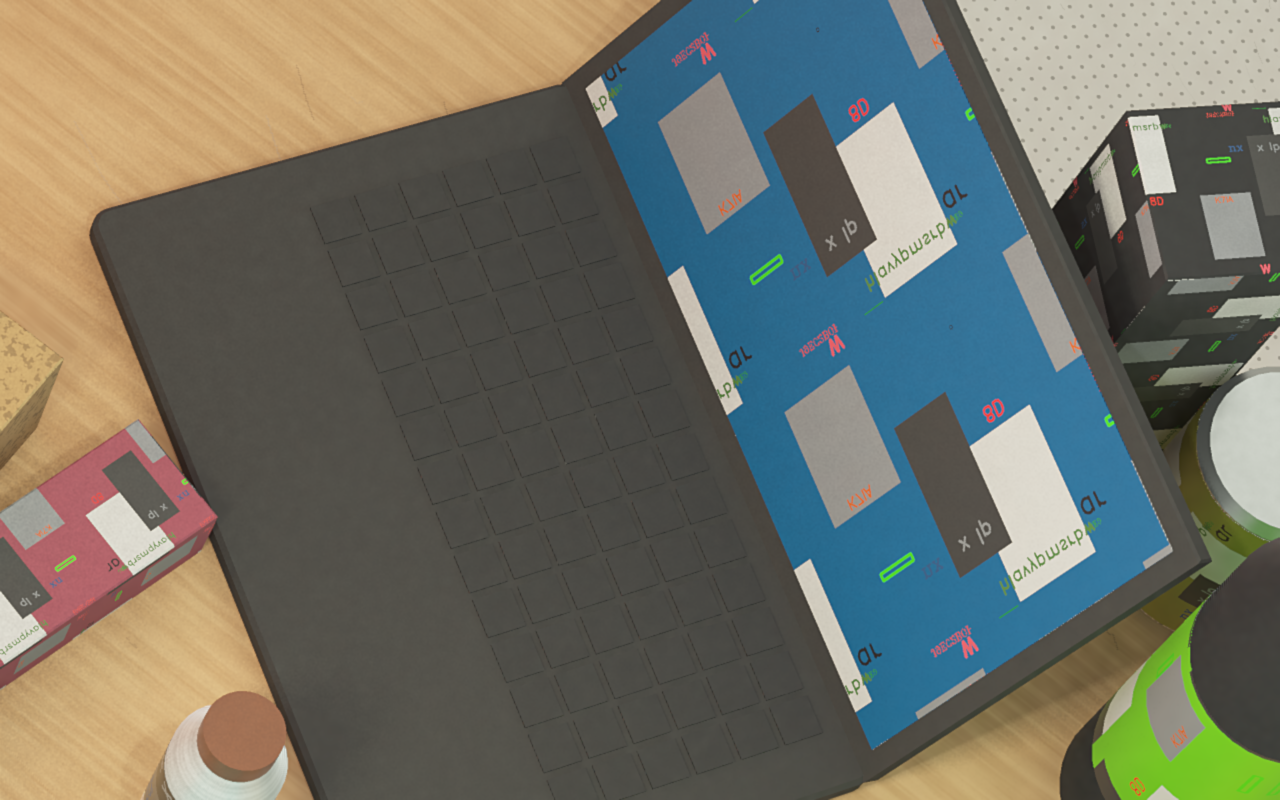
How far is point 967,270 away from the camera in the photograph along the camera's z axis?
2.027 m

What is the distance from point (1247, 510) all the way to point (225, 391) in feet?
1.286

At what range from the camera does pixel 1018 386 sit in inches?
79.30

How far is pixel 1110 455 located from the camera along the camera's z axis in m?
1.986

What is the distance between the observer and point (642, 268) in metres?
2.145

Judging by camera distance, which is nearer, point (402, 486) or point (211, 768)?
point (211, 768)

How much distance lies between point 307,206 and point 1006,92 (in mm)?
1235

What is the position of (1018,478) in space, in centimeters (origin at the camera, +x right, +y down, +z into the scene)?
(14.1, 2.9, 201.7)

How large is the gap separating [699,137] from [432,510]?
18.1 centimetres

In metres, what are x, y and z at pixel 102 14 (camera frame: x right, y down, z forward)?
(-0.212, -0.152, 2.142)

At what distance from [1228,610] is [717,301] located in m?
0.272

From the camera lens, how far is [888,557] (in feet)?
6.777

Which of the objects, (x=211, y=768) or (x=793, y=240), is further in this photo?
(x=793, y=240)

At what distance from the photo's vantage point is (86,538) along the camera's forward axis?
2.014 metres

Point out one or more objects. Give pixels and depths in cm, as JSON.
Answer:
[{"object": "bottle", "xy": [224, 753], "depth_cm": 192.4}]

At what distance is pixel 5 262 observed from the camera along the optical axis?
6.857ft

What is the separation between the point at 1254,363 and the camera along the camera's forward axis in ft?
10.718
